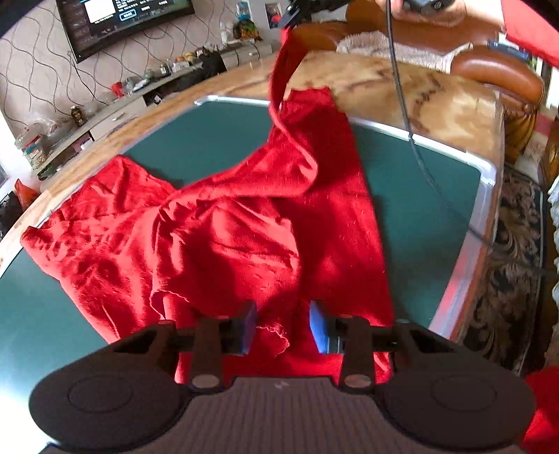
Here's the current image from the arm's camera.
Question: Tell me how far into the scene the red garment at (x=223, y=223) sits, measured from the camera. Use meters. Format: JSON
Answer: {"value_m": 0.225}

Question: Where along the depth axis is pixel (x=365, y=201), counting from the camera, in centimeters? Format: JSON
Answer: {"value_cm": 23.3}

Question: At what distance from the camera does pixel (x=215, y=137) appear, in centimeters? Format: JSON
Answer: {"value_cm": 38.0}

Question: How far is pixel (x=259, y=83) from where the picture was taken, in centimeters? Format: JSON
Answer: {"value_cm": 58.3}

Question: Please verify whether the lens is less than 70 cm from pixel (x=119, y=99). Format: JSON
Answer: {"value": false}

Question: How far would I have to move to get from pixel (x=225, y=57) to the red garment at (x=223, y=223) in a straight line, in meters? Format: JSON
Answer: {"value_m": 2.261}

